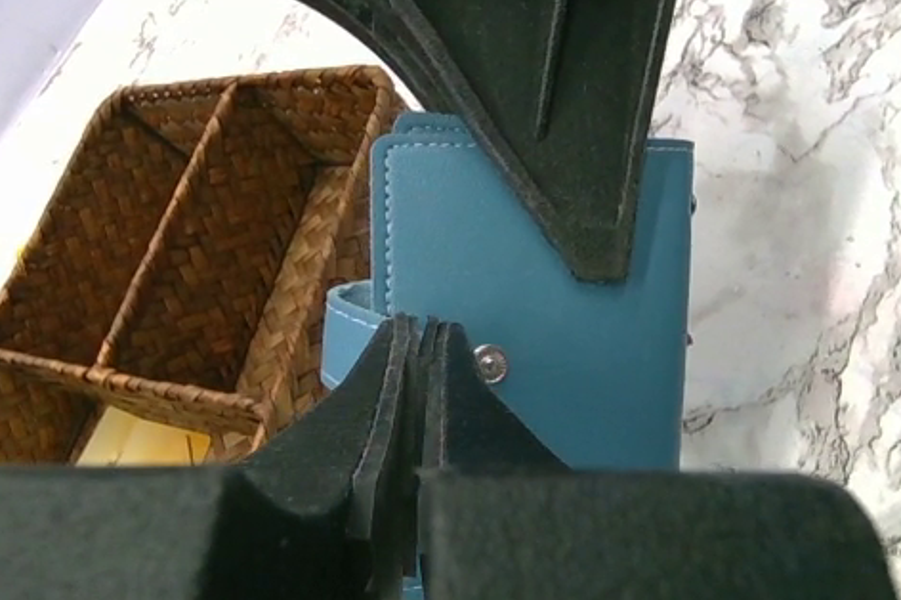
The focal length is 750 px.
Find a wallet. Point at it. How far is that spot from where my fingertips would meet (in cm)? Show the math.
Where the fingertips would meet: pixel (424, 341), depth ≈ 14.9 cm
Wallet: pixel (586, 360), depth ≈ 17.1 cm
Ahead = object depth - fingertip depth = 17.1 - 14.9 = 2.2 cm
Right of the fingertips ≈ 3.6 cm
Down from the fingertips ≈ 0.7 cm
Distance = √(ahead² + right² + down²) = √(2.2² + 3.6² + 0.7²) = 4.3 cm
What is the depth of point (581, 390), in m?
0.171
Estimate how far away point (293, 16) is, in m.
0.509
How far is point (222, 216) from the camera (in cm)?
35.9
